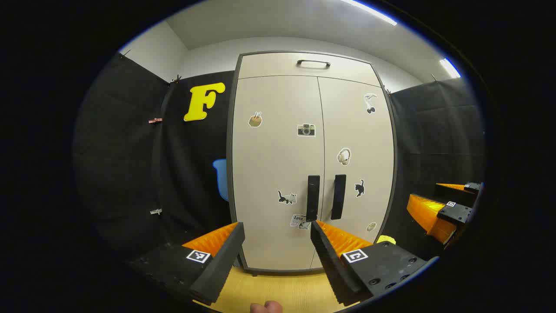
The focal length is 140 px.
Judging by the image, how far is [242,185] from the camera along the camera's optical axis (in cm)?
37.0

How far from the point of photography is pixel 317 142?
0.367 m

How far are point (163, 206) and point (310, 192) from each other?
999mm

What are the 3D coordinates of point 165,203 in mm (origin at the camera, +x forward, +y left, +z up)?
(697, 782, -352)

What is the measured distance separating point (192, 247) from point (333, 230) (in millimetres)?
132

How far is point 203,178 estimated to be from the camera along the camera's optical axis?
77.6 centimetres

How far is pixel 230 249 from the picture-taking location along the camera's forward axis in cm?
9.2

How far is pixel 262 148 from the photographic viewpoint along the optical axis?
370 mm

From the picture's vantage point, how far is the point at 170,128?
73.9cm

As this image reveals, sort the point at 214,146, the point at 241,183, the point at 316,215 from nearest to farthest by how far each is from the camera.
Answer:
the point at 316,215
the point at 241,183
the point at 214,146

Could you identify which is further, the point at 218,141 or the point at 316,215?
the point at 218,141

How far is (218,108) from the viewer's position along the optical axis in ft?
2.600

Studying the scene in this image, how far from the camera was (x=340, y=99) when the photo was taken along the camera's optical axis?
36.7 centimetres

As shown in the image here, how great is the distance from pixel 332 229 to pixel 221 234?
11.1 centimetres

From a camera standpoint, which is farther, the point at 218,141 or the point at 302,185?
the point at 218,141

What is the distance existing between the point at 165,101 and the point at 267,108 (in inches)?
38.64

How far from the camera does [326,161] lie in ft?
1.198

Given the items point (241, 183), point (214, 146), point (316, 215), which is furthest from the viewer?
point (214, 146)

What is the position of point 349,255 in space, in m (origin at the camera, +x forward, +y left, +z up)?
(0.062, -0.049, -0.074)

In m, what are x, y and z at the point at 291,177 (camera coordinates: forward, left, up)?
(0.367, -0.040, -0.056)

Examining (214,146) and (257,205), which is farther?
(214,146)

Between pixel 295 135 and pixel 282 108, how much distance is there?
0.324 feet

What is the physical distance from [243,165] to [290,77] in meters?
0.346
